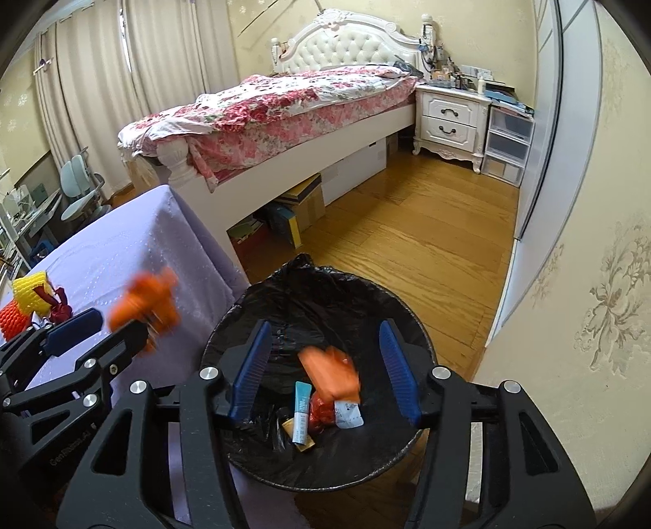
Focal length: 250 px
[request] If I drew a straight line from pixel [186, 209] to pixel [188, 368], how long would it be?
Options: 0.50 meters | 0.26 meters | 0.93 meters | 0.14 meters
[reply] 0.26 meters
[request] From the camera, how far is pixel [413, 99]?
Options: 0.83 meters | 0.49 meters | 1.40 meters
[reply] 1.40 meters
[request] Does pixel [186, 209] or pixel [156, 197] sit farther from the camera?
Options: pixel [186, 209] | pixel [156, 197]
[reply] pixel [186, 209]
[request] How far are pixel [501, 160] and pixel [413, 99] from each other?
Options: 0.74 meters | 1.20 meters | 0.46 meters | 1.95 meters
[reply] 0.74 meters
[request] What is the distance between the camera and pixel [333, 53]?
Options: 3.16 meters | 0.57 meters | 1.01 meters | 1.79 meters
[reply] 1.79 meters
